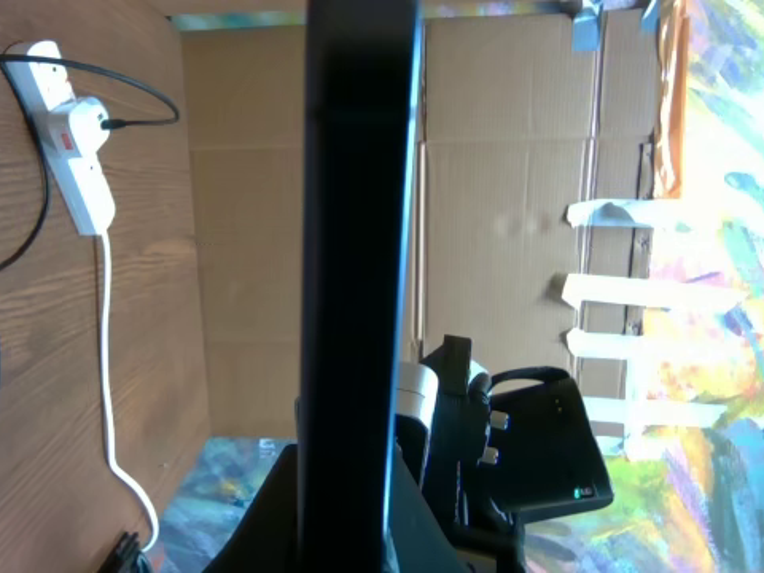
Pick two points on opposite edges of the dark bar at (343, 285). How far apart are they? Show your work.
Actual span ≈ 1.0 cm
Endpoints: (302, 285), (402, 287)
Span in pixels = √((402 − 302)² + (287 − 285)²) = 100 px
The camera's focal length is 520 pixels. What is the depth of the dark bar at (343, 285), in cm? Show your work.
Depth = focal length × actual span ÷ span in pixels = 520 × 1.0 ÷ 100 = 5.2 cm
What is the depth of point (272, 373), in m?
1.08
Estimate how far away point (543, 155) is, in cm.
96.4
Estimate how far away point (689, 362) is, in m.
1.02
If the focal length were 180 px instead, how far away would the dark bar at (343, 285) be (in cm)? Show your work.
Depth = focal length × actual span ÷ span in pixels = 180 × 1.0 ÷ 100 = 1.8 cm
